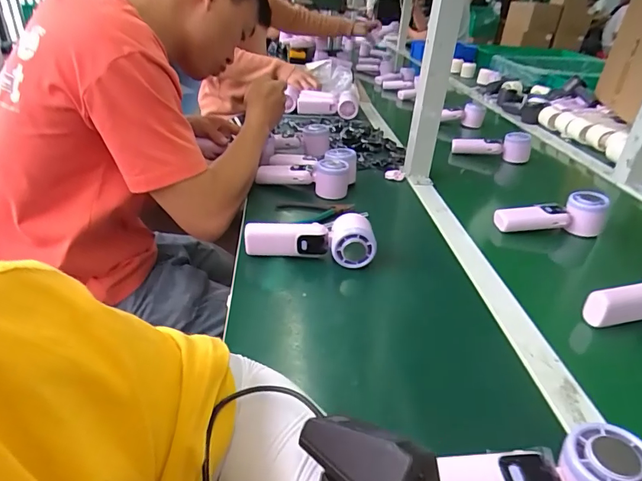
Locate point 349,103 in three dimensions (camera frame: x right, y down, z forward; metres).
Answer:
(0.077, -0.369, 1.186)

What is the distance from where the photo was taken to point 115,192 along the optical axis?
621mm

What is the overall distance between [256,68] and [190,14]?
1.869 ft

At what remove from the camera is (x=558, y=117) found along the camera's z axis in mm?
1183

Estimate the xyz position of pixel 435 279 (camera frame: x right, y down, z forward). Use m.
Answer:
(0.146, 0.049, 0.565)

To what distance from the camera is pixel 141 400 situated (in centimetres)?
20.7

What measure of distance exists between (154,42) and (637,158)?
0.90 metres

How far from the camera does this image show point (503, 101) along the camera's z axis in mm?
1387

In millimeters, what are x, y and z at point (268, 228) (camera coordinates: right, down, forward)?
(-68, -16, 570)

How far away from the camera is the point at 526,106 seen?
123.1 cm

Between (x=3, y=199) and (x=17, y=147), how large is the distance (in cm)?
8.4

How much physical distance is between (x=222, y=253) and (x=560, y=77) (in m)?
1.43

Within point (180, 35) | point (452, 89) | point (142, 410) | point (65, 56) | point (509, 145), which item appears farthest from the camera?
point (452, 89)

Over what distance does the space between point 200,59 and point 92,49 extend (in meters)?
0.24

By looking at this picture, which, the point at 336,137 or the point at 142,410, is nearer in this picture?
the point at 142,410

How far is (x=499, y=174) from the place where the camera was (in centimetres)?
102.8

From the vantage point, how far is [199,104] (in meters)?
1.66

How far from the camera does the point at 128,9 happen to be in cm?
57.4

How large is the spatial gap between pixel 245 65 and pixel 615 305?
119.9 centimetres

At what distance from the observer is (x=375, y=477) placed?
0.19 meters

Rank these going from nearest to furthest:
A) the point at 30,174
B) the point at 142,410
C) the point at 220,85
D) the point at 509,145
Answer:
the point at 142,410
the point at 30,174
the point at 509,145
the point at 220,85

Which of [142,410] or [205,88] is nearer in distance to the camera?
[142,410]

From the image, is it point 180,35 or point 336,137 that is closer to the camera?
point 180,35
